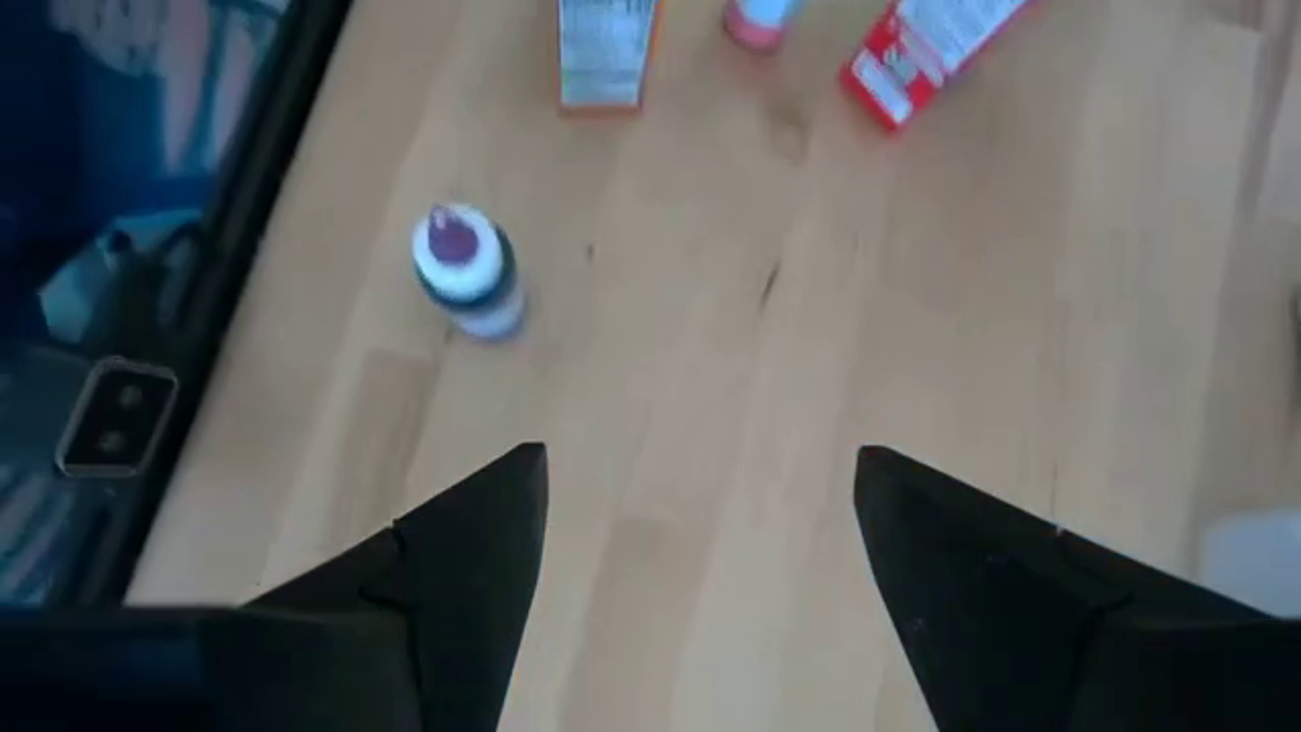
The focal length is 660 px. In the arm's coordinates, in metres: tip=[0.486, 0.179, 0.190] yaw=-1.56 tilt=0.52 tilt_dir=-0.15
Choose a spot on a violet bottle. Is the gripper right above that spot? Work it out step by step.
Violet bottle: at (466, 265)
Where the gripper would land: (632, 471)
Offset right in the picture ≈ -0.060 m
Offset up in the picture ≈ 0.066 m
Picture right, in the arm's axes = (cos(yaw), sin(yaw)) = (cos(-1.56), sin(-1.56)) = (0.011, -1.000)
Picture up, in the arm's axes = (-sin(yaw), cos(yaw)) = (1.000, 0.011)
Move = offset right × picture right + offset up × picture up = -0.060 × (0.011, -1.000) + 0.066 × (1.000, 0.011) = (0.065, 0.061) m
Target = tip + move = (0.486, 0.179) + (0.065, 0.061) = (0.551, 0.240) m
Distance to move = √(0.065² + 0.061²) = 0.089 m
Lined up (within 0.02 m)? 0.089 ≥ 0.02, so no
